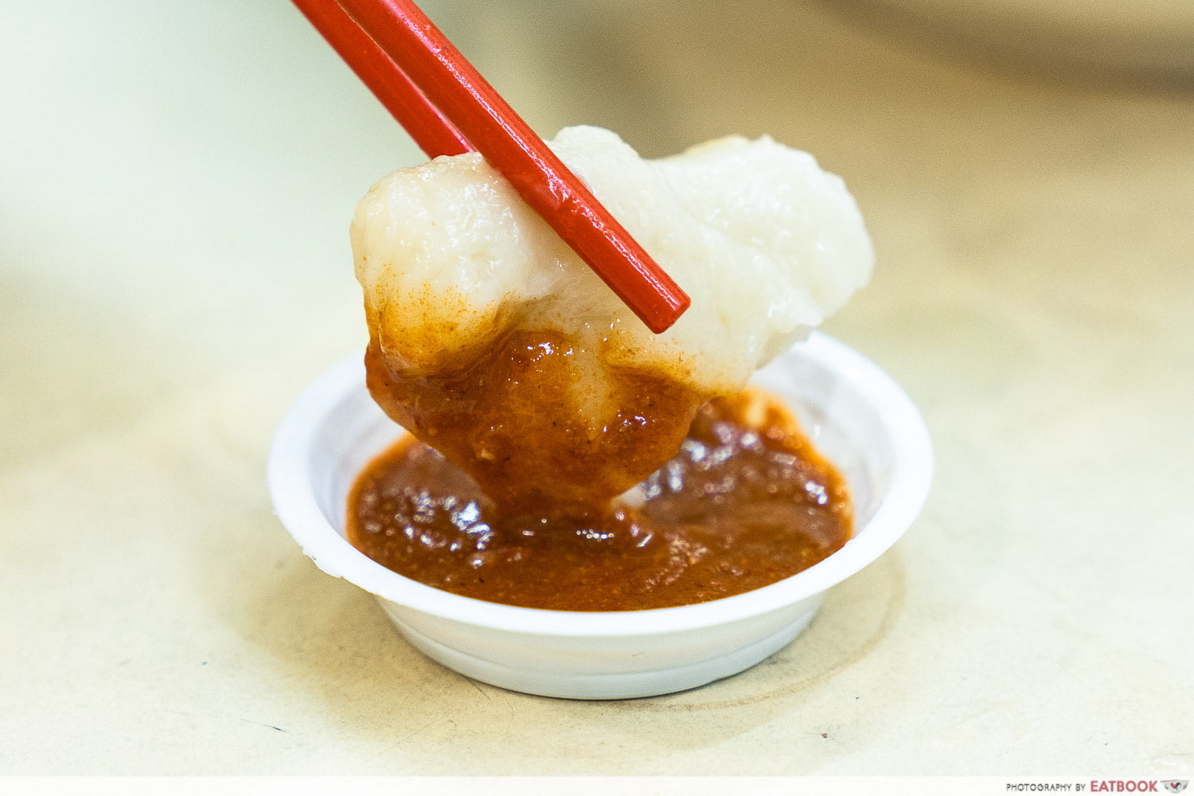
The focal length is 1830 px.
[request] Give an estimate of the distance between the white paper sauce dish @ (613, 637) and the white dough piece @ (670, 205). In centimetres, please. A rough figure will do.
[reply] 5cm
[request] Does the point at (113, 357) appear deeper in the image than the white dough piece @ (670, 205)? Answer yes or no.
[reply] yes
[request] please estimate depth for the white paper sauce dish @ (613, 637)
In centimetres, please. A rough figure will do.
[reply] 19cm
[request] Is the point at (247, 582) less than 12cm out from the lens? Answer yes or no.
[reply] no
